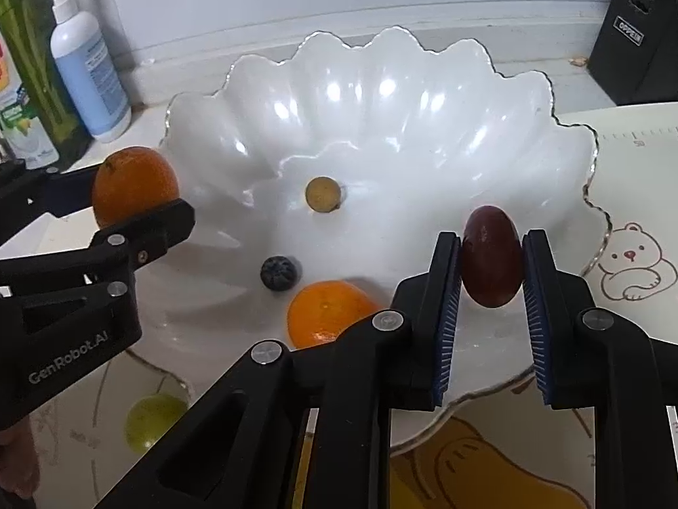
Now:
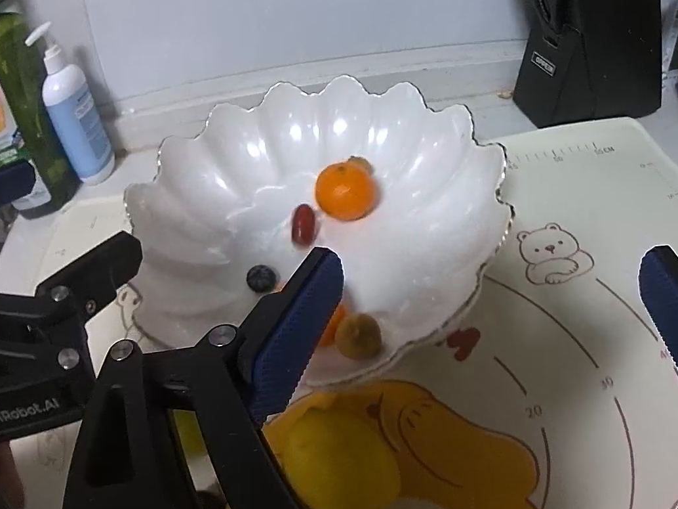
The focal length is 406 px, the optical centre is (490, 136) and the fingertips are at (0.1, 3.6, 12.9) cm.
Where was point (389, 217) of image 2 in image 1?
[440, 203]
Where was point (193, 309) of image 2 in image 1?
[194, 308]
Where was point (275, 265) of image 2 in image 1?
[296, 258]
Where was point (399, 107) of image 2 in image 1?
[462, 68]
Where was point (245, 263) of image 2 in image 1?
[261, 252]
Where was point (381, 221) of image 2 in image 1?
[430, 207]
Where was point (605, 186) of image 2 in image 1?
out of view
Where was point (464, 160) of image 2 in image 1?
[539, 141]
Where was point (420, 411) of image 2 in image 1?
[463, 453]
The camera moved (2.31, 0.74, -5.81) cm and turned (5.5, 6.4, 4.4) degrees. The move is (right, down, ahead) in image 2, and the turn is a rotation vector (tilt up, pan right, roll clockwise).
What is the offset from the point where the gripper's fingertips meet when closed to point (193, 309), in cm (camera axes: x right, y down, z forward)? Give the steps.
In image 1: (194, 308)
Lens distortion: noticeable, but triangulation still works here
Corrected for the turn = (194, 308) rotated by (-5.5, -6.4, -4.4) degrees = (118, 404)
Parallax in y = 404 - 309 = 95 px
Pixels from centre = 404 - 136 = 268 px
Depth = (focal length * move down - pixels from centre * move ahead) / parallax = (406 * 0.74 - 268 * (-5.81)) / 95 = (300.44 - (-1557.08)) / 95 = 1857.52 / 95 = 19.6 cm
Right of the camera ≈ -19.6 cm
Down from the camera ≈ 11.3 cm
From the fingertips = (right, down, depth) - fingertips = (-19.6, 11.3, 19.6) - (0.1, 3.6, 12.9) = (-19.7, 7.7, 6.7) cm
Would closing now pinch that exact spot? no
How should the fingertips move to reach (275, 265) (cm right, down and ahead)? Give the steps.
In image 1: (296, 258)
Lens distortion: too large to triangulate
Estimated depth ≈ 25.4 cm
Right of the camera ≈ -15.6 cm
Down from the camera ≈ 9.3 cm
From the fingertips = (right, down, depth) - fingertips = (-15.6, 9.3, 25.4) - (0.1, 3.6, 12.9) = (-15.7, 5.7, 12.5) cm
Would closing now pinch that exact spot? no
